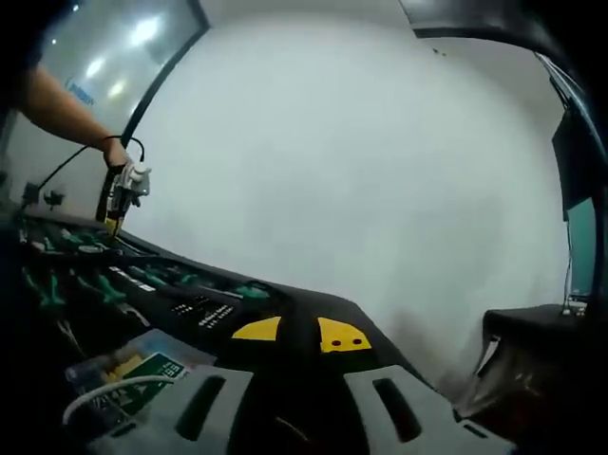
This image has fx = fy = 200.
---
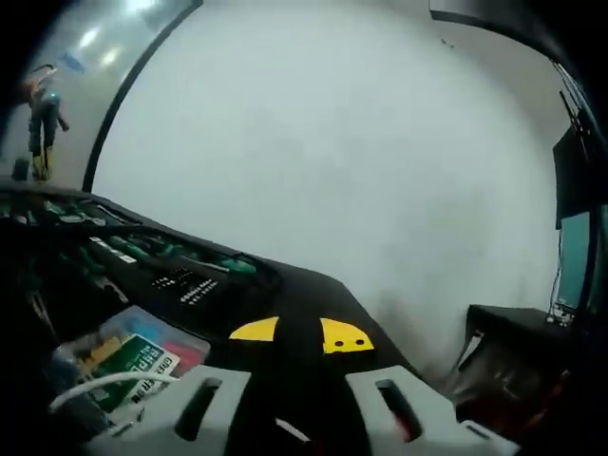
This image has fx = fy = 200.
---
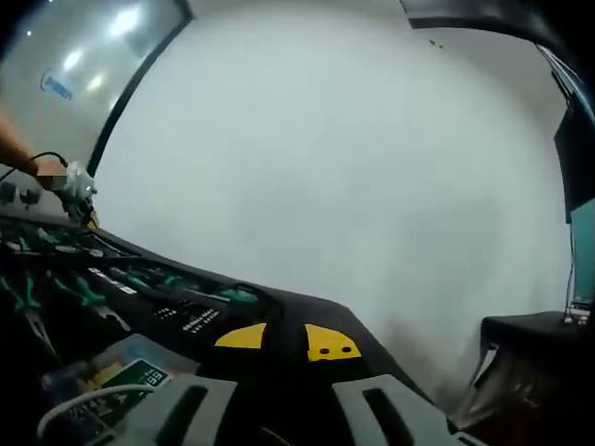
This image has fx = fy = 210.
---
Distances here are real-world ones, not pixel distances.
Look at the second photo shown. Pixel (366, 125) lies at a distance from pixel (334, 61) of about 33.0 centimeters.
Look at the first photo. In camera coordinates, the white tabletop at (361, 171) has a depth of 64.3 centimeters.
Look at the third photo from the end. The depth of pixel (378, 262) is 61.1 centimeters.
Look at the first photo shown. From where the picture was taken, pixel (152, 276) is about 24.5 centimeters away.
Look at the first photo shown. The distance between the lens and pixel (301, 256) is 62.7 centimeters.
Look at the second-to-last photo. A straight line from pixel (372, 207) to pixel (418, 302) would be 41.1 centimeters long.
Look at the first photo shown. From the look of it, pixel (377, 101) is 67.0 centimeters from the camera.
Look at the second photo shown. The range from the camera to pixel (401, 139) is 61.1 centimeters.
